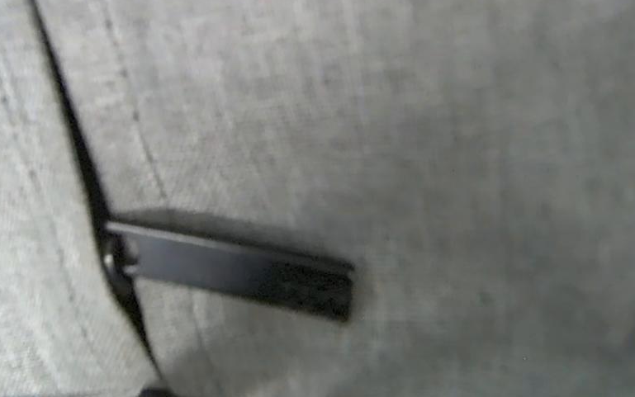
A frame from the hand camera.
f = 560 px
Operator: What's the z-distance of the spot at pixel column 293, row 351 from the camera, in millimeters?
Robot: It's about 89 millimeters away.
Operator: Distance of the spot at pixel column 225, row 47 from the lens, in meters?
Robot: The spot at pixel column 225, row 47 sits about 0.066 meters away.
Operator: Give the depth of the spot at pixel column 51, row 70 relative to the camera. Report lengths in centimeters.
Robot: That's 7.0 centimeters.
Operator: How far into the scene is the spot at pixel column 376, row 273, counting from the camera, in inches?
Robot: Its depth is about 3.1 inches.
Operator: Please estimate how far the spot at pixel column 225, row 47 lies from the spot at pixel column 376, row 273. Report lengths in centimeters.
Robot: Around 3.5 centimeters, point to point.
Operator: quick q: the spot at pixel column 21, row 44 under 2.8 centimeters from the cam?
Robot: nope
